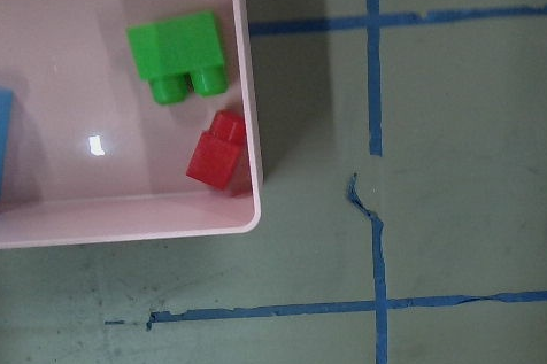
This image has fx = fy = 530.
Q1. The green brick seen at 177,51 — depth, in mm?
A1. 382 mm, roughly.

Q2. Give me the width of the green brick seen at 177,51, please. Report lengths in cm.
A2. Close to 6.4 cm.

